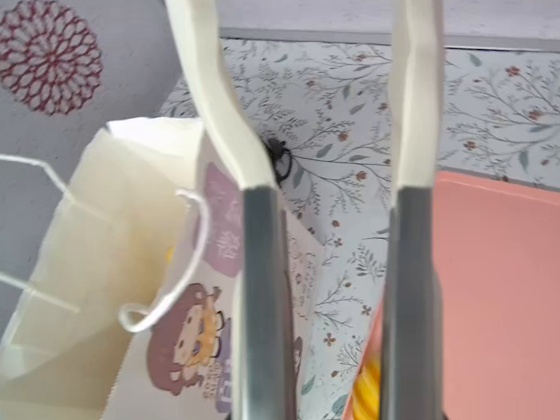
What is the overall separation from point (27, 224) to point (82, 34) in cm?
31.3

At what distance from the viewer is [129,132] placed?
0.385 m

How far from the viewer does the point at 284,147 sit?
25.31 inches

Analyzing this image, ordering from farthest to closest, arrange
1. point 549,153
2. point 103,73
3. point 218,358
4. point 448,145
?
point 103,73 → point 448,145 → point 549,153 → point 218,358

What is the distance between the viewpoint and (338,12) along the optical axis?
0.701 metres

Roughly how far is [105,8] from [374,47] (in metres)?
0.486

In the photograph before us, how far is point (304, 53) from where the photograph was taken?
724mm

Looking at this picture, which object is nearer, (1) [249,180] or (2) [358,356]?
(1) [249,180]

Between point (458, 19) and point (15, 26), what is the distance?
26.48 inches

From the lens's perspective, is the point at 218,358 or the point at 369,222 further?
the point at 369,222

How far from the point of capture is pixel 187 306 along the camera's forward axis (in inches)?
12.84

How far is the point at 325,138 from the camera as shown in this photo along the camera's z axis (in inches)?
24.55

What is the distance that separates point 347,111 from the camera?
2.062 ft

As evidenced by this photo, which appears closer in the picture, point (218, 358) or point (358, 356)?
point (218, 358)

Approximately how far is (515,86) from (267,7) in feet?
1.539

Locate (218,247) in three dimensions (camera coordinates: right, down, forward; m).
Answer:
(-0.048, 0.028, 0.359)

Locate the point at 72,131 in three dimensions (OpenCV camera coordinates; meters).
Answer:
(-0.354, -0.133, 0.779)

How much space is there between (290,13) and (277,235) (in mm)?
760

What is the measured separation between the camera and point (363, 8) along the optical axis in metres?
0.669

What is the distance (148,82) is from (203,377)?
26.70 inches

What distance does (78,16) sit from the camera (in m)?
0.741

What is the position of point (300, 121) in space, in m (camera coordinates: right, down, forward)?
(0.037, -0.135, 0.662)

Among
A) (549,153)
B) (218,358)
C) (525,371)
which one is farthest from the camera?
(549,153)
